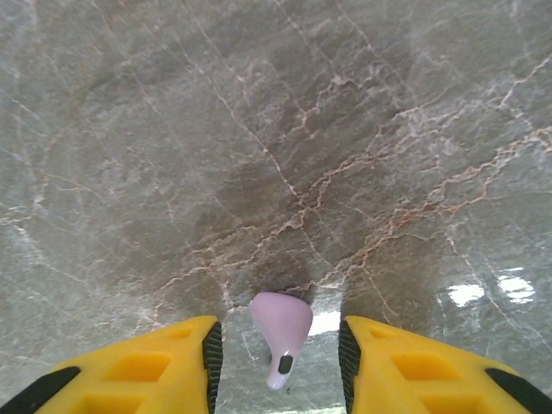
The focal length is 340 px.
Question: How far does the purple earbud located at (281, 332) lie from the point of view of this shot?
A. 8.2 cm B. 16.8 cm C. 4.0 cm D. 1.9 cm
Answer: A

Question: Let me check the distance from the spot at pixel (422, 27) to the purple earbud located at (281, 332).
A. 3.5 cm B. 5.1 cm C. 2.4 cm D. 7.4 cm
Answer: D

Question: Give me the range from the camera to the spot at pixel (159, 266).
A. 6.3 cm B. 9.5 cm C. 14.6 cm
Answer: B

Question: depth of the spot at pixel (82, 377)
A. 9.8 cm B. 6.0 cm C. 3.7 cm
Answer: B

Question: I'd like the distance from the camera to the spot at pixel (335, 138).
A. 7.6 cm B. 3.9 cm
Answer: A

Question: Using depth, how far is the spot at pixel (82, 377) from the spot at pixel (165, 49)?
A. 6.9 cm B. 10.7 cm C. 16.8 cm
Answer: A

